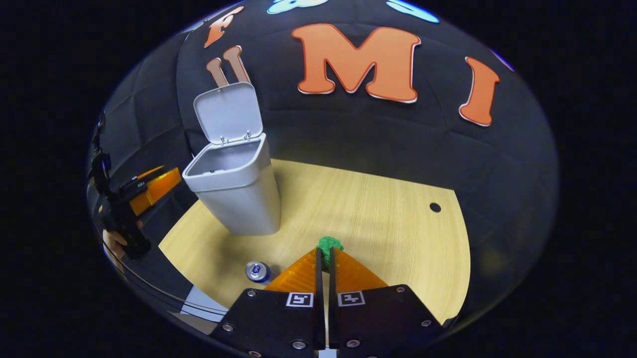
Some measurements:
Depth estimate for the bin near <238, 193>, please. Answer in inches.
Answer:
13.7 inches
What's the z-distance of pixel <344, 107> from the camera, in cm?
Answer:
47.6 centimetres
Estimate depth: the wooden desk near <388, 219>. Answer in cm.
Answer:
51.6 centimetres
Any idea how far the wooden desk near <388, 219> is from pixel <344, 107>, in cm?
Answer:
45.9 centimetres
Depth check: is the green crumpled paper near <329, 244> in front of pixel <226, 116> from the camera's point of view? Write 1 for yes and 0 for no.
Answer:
1
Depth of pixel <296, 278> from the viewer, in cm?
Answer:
8.9 centimetres
